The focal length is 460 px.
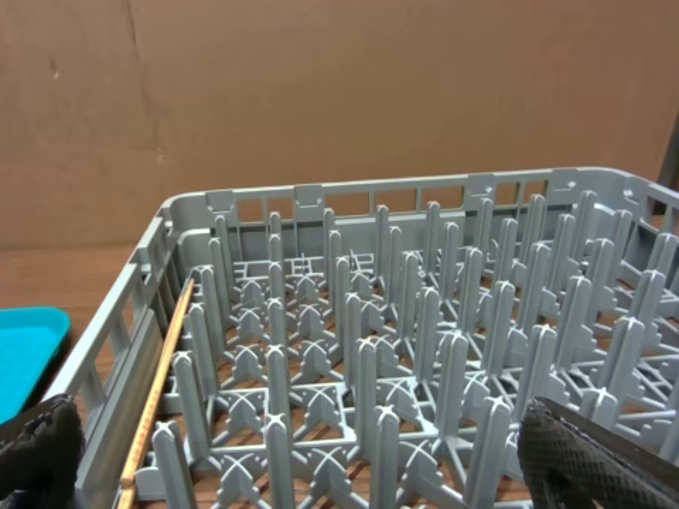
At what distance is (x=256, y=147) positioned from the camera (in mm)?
573

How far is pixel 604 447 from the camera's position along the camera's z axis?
0.245ft

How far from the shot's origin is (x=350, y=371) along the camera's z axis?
34.2 centimetres

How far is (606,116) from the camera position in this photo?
0.607 meters

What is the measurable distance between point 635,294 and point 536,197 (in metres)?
0.147

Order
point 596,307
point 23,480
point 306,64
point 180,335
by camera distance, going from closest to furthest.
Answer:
point 23,480
point 180,335
point 596,307
point 306,64

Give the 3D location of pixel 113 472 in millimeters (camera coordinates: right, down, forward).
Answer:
(-128, 124, 249)

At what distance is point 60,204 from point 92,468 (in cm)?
46.4

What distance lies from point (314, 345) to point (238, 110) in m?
0.327

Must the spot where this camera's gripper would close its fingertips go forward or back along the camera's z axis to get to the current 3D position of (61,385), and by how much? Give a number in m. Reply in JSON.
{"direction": "forward", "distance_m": 0.118}

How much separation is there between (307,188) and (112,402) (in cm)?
29.5

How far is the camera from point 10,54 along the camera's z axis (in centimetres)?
48.8

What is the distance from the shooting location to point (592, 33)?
0.559 m

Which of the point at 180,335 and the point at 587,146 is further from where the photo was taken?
the point at 587,146

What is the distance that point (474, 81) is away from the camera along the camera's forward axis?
56.9 cm

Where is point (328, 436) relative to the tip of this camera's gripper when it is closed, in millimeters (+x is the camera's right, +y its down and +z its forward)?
(1, 87, 212)

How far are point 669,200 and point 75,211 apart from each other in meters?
0.665

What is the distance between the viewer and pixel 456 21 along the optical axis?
0.535m

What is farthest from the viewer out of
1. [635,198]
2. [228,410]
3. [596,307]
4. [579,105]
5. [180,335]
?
[579,105]

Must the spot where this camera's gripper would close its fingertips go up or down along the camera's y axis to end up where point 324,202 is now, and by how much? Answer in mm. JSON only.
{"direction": "up", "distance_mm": 90}

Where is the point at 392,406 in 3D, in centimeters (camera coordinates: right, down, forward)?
(3.6, 10.7, 32.7)

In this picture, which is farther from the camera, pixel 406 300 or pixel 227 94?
pixel 227 94

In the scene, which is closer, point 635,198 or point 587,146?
point 635,198

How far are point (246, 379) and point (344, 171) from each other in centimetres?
32.8

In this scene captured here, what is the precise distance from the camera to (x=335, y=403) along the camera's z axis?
12.68 inches

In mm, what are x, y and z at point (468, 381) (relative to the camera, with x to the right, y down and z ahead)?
(93, 92, 343)

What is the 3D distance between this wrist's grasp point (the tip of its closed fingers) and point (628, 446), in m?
0.057
